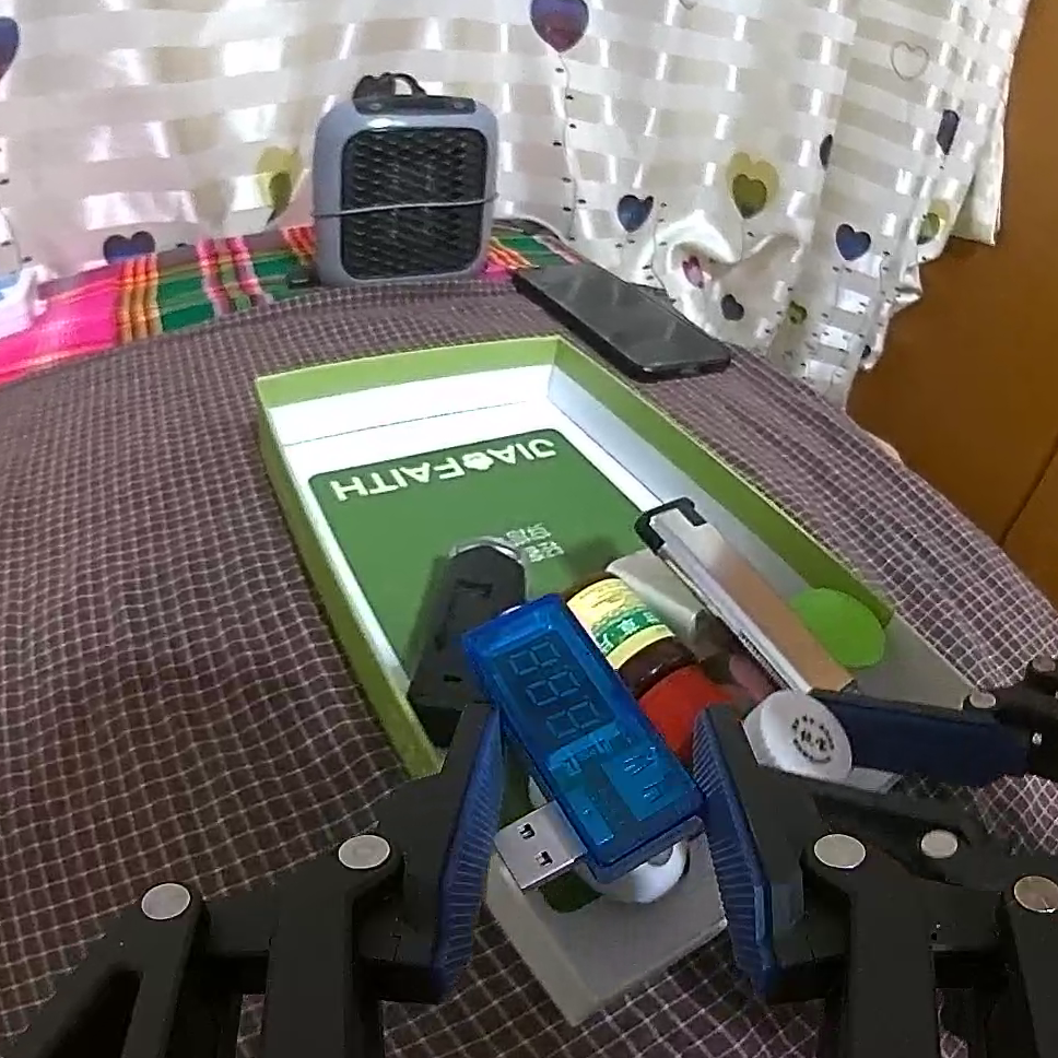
Judging by the image, how wide do you think the blue USB meter located at column 579, row 719 is? [cm] Return JSON. Answer: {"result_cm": 2.3}
Estimate the true distance between the grey heater located at column 404, row 194 and the blue USB meter located at column 579, row 719. [cm] Return JSON. Answer: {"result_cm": 36.2}
checking depth order, the green box located at column 712, row 462 or the checked cloth located at column 50, row 637 nearer the camera? Return JSON. Answer: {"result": "checked cloth"}
Between the phone located at column 622, row 322 and the green box located at column 712, row 462, how far is it? [cm] Return JSON. Answer: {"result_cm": 18.7}
The grey heater located at column 404, row 194 and the blue USB meter located at column 579, row 719: which is further from the camera? Return JSON. Answer: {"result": "grey heater"}
